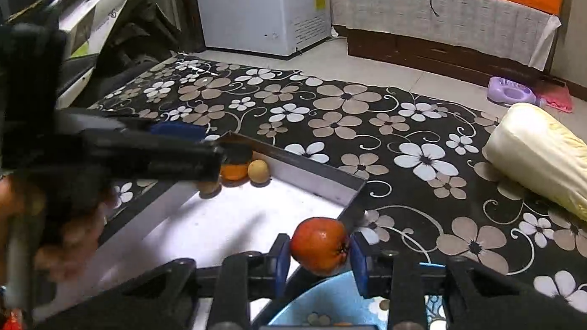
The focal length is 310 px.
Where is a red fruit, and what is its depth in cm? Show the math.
Position in the image: (320, 245)
Endpoints: (314, 274), (324, 217)
Size in the image = √((324 − 314)² + (274 − 217)²) = 58 px
Actual size ≈ 2.7 cm
Distance = focal length × actual size / size in the image = 310 × 2.7 / 58 = 14.4 cm
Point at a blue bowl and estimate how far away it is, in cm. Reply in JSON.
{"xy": [313, 305], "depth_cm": 19.6}
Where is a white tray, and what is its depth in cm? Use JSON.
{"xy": [313, 175], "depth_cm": 30.0}
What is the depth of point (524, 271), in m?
0.224
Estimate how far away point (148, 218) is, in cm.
27.8
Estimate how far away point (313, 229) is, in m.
0.139
